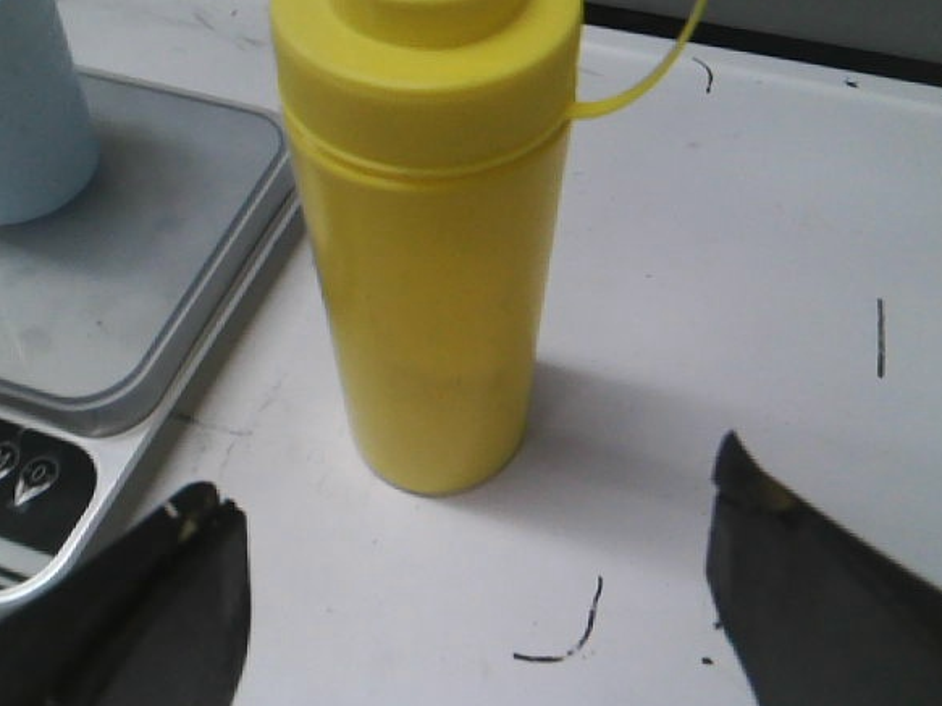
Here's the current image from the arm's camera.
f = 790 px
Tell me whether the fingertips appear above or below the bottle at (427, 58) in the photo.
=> below
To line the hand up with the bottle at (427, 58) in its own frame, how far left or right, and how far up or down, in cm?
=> left by 0.9 cm, then up by 6.4 cm
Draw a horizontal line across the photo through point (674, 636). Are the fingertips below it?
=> no
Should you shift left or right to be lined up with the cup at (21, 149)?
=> left
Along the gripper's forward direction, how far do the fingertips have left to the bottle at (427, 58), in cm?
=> roughly 5.2 cm
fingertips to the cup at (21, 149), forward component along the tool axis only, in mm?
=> roughly 164 mm
